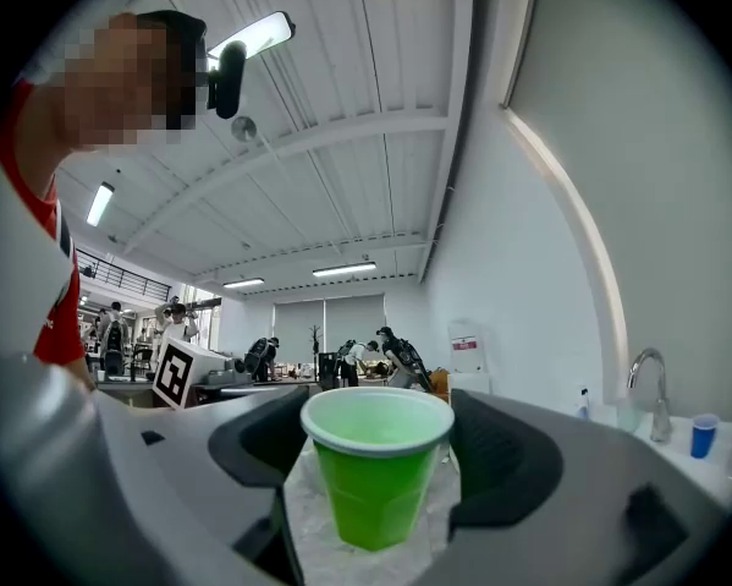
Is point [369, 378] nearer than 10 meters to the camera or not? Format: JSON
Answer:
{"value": true}
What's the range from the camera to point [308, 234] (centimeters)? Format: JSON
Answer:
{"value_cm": 292.5}
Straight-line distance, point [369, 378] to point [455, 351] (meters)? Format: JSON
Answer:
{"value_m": 3.224}
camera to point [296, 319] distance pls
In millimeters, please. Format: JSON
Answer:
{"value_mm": 5037}
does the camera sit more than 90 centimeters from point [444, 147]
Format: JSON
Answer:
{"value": true}
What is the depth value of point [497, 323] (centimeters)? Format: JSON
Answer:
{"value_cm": 121.1}
